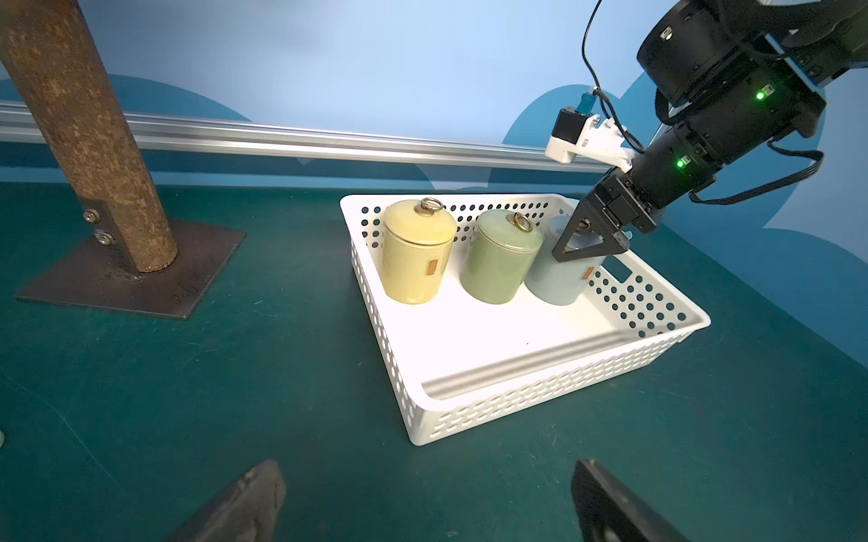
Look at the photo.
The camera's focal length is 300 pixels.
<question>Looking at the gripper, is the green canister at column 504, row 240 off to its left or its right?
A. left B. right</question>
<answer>B</answer>
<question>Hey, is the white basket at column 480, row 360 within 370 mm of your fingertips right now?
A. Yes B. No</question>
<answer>A</answer>
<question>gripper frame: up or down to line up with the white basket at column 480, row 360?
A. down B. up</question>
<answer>A</answer>
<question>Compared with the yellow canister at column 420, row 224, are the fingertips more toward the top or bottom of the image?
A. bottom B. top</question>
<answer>A</answer>
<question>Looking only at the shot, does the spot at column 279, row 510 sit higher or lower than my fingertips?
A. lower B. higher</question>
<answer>A</answer>
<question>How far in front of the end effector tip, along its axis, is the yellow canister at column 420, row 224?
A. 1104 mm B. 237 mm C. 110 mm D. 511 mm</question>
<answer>B</answer>
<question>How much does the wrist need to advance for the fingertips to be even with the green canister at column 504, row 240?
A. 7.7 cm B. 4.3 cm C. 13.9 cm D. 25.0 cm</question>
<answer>D</answer>
